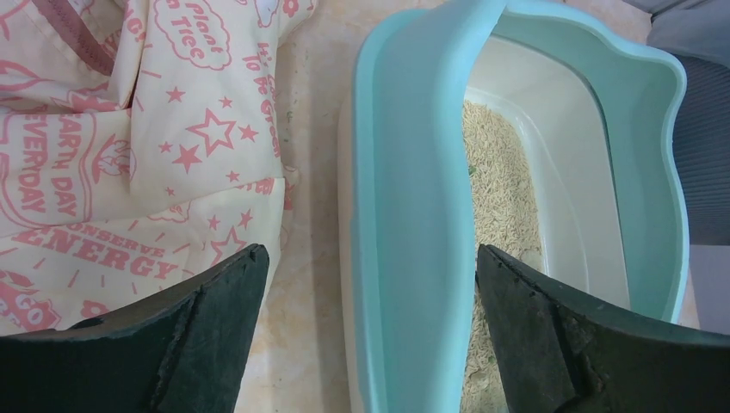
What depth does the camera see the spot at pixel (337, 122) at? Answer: 36.2 centimeters
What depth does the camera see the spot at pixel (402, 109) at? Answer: 24.5 centimeters
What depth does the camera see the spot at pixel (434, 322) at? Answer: 21.9 centimeters
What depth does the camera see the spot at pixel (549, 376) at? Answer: 8.7 centimeters
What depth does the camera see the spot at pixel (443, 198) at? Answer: 21.5 centimeters
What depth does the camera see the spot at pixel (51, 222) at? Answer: 18.0 centimeters
